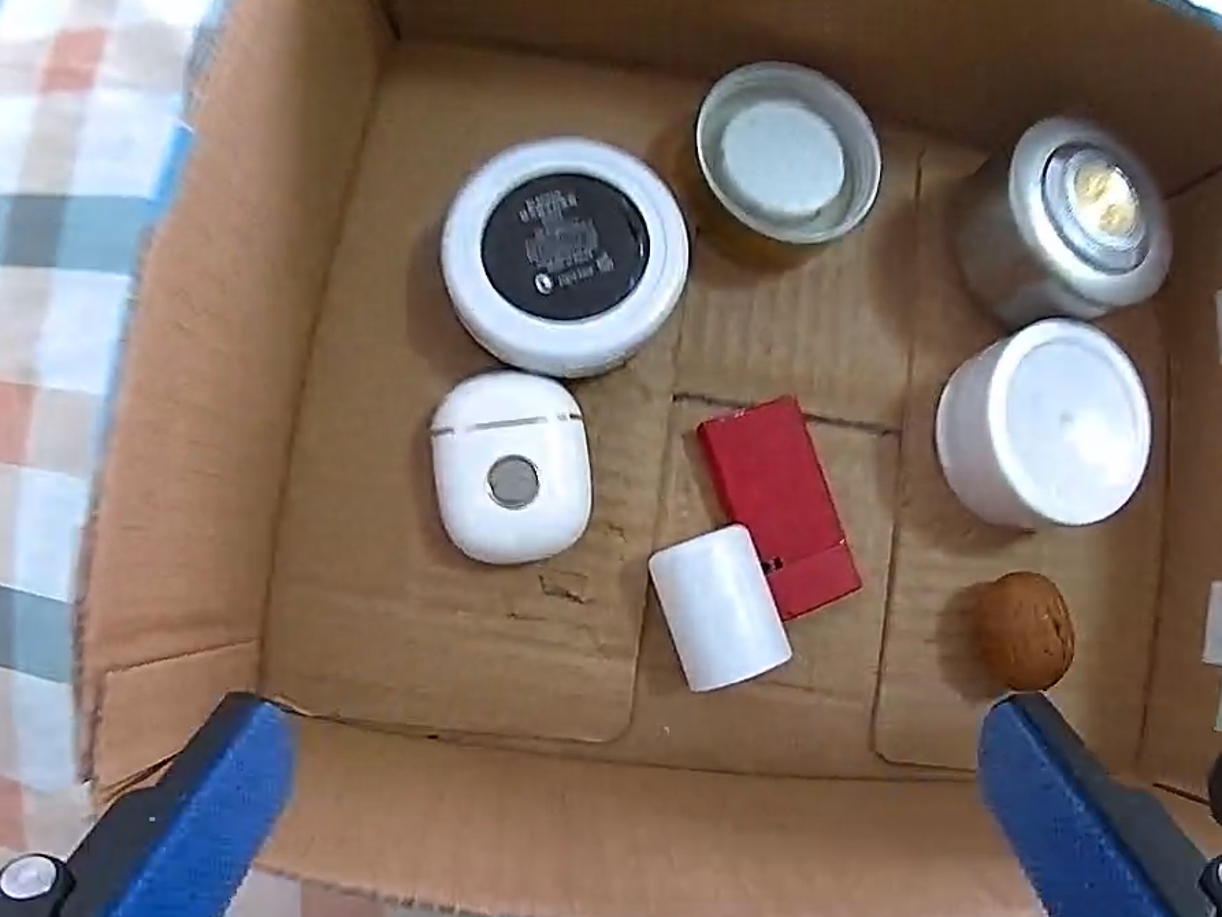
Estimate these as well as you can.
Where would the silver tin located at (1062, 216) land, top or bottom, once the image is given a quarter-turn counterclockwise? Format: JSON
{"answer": "top"}
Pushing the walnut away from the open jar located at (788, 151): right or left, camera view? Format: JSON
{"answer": "right"}
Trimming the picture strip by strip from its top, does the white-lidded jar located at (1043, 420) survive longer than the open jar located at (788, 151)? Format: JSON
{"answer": "yes"}
